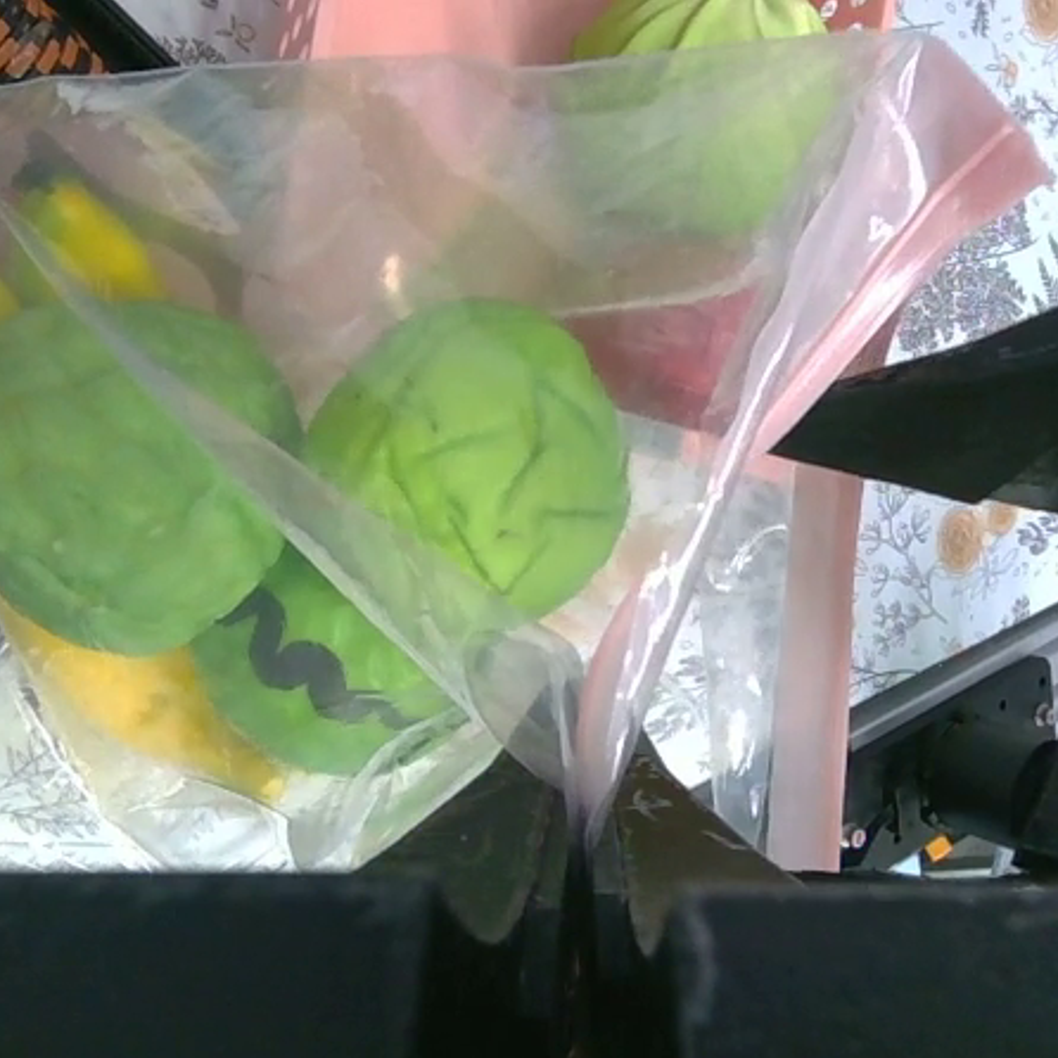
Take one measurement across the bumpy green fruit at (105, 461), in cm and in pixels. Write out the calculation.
Real size ≈ 6.6 cm
Edges: (81, 643), (127, 303)
Size in pixels = √((127 − 81)² + (643 − 303)²) = 343 px
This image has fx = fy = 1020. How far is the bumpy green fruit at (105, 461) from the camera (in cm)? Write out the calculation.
Depth = focal length × real size ÷ size in pixels = 1020 × 6.6 ÷ 343 = 19.6 cm
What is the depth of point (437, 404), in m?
0.187
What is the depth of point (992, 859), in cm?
59.5
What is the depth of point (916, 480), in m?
0.208
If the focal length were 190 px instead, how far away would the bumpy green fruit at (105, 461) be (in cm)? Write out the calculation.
Depth = focal length × real size ÷ size in pixels = 190 × 6.6 ÷ 343 = 3.7 cm
